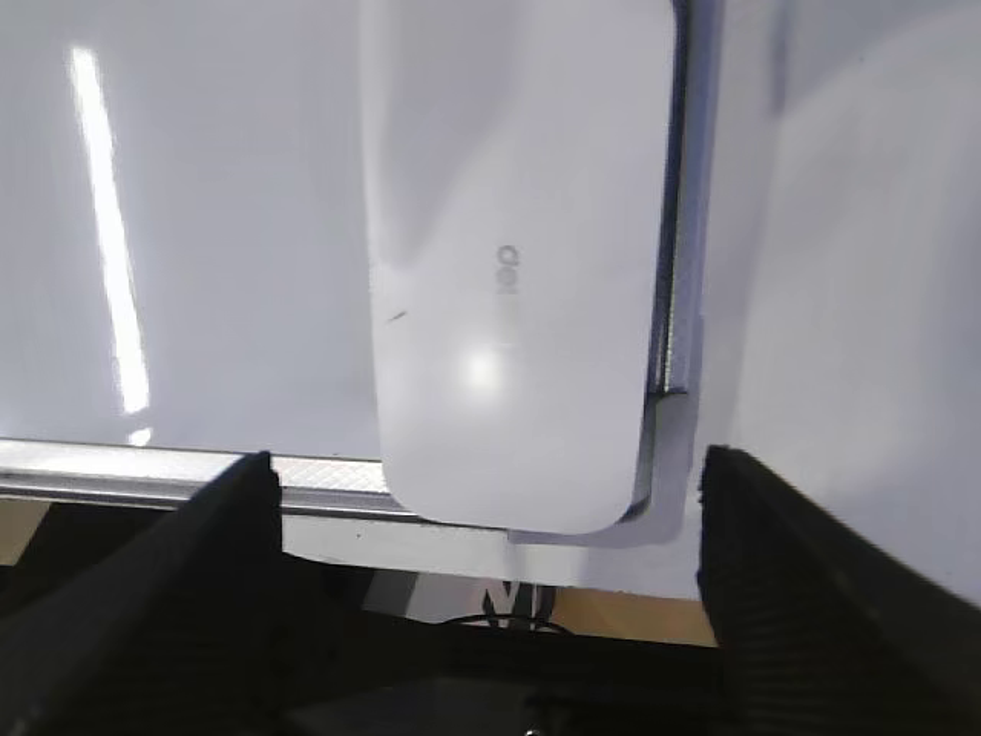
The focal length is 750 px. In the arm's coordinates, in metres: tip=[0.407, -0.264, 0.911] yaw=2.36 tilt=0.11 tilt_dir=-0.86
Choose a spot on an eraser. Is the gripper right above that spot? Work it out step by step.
Eraser: pixel (515, 261)
Where the gripper would land: (506, 366)
Gap right in the picture ≈ 0.002 m
Gap up in the picture ≈ 0.024 m
Picture right, in the arm's axes = (cos(yaw), sin(yaw)) = (cos(2.36), sin(2.36)) = (-0.710, 0.704)
Picture up, in the arm's axes = (-sin(yaw), cos(yaw)) = (-0.704, -0.710)
Move = gap right × picture right + gap up × picture up = 0.002 × (-0.710, 0.704) + 0.024 × (-0.704, -0.710) = (-0.018, -0.016) m
New position = tip + move = (0.407, -0.264) + (-0.018, -0.016) = (0.389, -0.280) m
Length of the move = √((-0.018)² + (-0.016)²) = 0.024 m
Lined up (within 0.02 m)? 0.024 ≥ 0.02, so no
